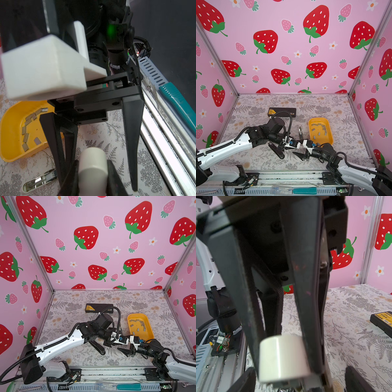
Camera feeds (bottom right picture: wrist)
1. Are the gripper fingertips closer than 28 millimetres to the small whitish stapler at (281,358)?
No
